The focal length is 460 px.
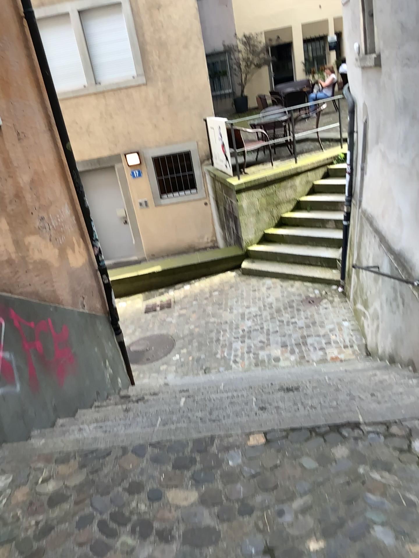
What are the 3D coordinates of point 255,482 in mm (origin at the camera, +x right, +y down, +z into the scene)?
(197, 879, 1954)

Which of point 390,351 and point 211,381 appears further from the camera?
point 390,351

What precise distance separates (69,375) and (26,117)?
1.91 meters

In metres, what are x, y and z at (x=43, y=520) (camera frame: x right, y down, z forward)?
(-0.69, 1.03, 1.93)

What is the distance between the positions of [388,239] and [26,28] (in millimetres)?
3460

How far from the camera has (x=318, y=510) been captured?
5.78 ft

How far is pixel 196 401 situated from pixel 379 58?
326cm

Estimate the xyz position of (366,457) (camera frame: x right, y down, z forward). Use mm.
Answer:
(679, 795, 1995)

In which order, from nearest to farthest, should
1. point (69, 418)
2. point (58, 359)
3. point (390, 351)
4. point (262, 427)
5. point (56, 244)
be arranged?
point (262, 427), point (69, 418), point (58, 359), point (56, 244), point (390, 351)

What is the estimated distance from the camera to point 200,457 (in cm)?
213

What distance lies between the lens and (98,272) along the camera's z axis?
462 cm

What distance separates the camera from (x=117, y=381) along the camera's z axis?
457 cm

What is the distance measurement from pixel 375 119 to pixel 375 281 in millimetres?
1496

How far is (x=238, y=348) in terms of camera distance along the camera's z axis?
4.92 metres

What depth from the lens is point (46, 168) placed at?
365 cm

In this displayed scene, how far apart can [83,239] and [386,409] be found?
2976mm

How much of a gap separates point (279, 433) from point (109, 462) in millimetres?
821

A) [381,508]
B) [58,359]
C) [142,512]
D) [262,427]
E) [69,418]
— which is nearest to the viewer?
[381,508]

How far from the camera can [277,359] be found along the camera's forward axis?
4.55 meters

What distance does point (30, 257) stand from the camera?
3.17 metres

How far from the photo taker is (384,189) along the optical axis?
4.28 metres

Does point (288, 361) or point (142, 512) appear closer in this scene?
point (142, 512)

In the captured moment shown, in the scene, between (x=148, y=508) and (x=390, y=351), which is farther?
(x=390, y=351)
